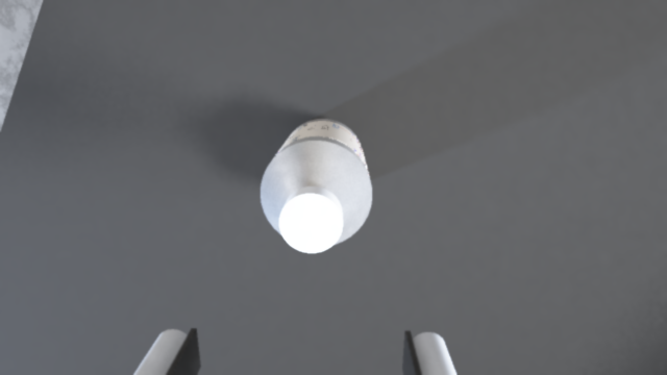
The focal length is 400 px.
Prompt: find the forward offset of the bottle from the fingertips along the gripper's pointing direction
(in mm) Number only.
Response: 96

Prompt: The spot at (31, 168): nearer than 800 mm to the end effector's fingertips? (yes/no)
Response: Yes.

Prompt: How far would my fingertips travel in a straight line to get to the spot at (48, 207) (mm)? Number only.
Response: 333

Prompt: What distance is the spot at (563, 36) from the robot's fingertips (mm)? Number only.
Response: 305

